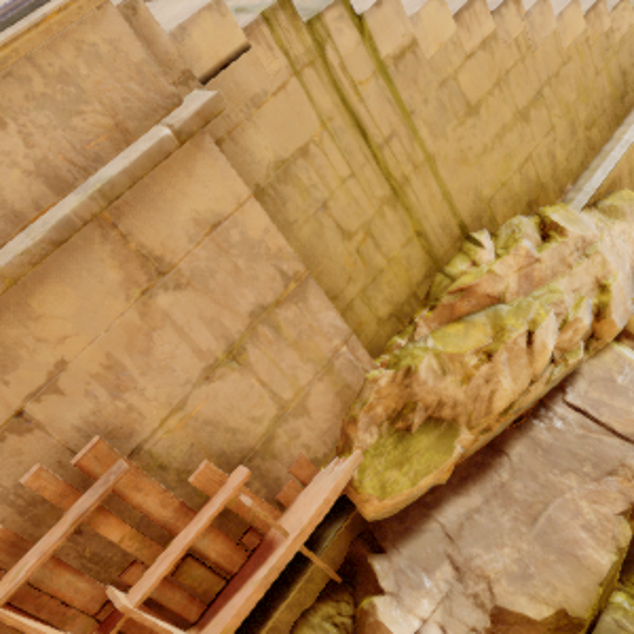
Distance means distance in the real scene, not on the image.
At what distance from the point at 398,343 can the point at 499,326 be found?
2.47 feet

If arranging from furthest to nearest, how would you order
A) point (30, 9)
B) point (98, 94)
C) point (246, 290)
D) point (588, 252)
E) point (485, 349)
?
point (588, 252), point (485, 349), point (246, 290), point (98, 94), point (30, 9)

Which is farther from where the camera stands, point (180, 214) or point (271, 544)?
point (271, 544)

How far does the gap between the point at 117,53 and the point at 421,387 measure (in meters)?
2.83

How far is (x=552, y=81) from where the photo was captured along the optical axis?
202 inches

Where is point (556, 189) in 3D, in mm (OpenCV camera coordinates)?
(2093, -1118, 5559)

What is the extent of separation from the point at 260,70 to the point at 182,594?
3023 millimetres

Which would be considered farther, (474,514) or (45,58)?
(474,514)

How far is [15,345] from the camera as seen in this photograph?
3.35 m

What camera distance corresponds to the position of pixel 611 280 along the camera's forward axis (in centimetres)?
526

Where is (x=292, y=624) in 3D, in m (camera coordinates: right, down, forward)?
(-0.11, 2.00, 4.77)

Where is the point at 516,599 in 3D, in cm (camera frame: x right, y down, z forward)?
(130, 180, 436)

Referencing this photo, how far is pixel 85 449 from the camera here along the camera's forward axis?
12.0 feet

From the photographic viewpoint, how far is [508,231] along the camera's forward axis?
5159mm

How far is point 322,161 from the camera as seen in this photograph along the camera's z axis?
408cm

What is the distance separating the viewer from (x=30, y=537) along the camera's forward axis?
367 cm

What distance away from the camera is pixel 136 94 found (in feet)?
10.8

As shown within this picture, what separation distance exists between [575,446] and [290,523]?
2.08m

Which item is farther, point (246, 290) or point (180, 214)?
point (246, 290)

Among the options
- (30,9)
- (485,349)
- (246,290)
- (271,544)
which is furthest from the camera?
(485,349)

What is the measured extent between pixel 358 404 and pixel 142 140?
7.46 ft

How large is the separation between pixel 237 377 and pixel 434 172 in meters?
1.93

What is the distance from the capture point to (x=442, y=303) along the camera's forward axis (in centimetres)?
486
